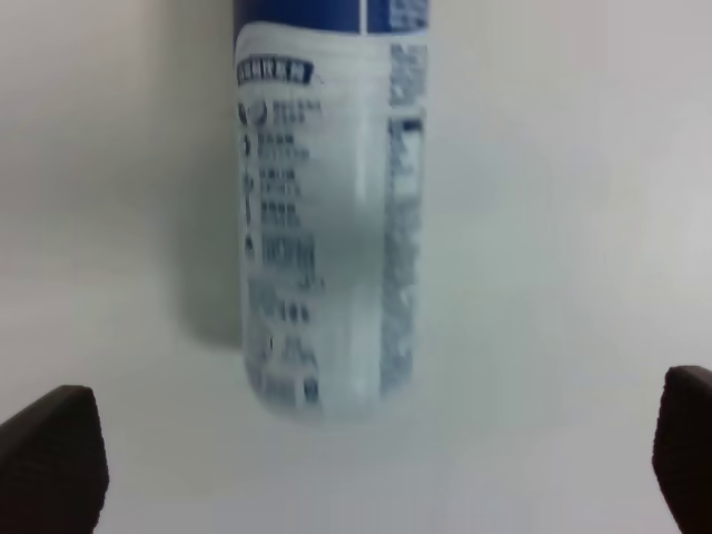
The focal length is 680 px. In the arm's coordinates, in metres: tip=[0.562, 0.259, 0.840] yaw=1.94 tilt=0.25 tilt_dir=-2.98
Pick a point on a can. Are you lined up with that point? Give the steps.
Can: pixel (329, 71)
Where the gripper would land: (361, 342)
Gap right in the image ≈ -0.005 m
Gap up in the image ≈ 0.066 m
Image right, in the arm's axes = (cos(yaw), sin(yaw)) = (cos(1.94), sin(1.94)) = (-0.361, 0.933)
Image up, in the arm's axes = (-sin(yaw), cos(yaw)) = (-0.933, -0.361)
Move = gap right * image right + gap up * image up = -0.005 * (-0.361, 0.933) + 0.066 * (-0.933, -0.361) = (-0.060, -0.028) m
Goal = tip + move = (0.562, 0.259) + (-0.060, -0.028) = (0.502, 0.231) m
Distance to move = sqrt((-0.060)^2 + (-0.028)^2) = 0.066 m
Lined up (within 0.02 m)? 0.066 >= 0.02, so no
